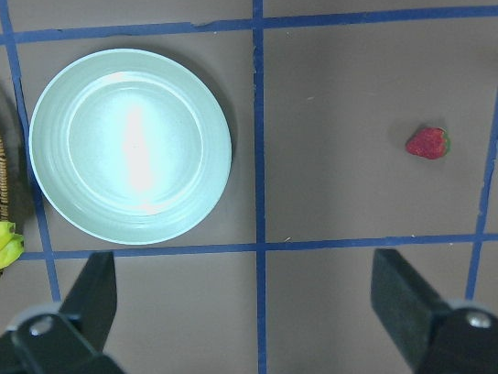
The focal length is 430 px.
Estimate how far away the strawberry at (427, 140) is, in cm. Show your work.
Actual span: about 2.9 cm
Edges: (427, 127), (427, 158)
Span in pixels = 158 - 127 = 31 px
Distance = focal length * actual span / span in pixels = 430 * 2.9 / 31 = 40.2 cm
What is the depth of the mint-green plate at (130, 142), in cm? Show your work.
Actual span: about 19.3 cm
Edges: (29, 147), (230, 147)
Span in pixels = 230 - 29 = 201 px
Distance = focal length * actual span / span in pixels = 430 * 19.3 / 201 = 41.3 cm
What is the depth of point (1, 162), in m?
0.41
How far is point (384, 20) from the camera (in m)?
0.40
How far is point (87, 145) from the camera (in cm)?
43.0
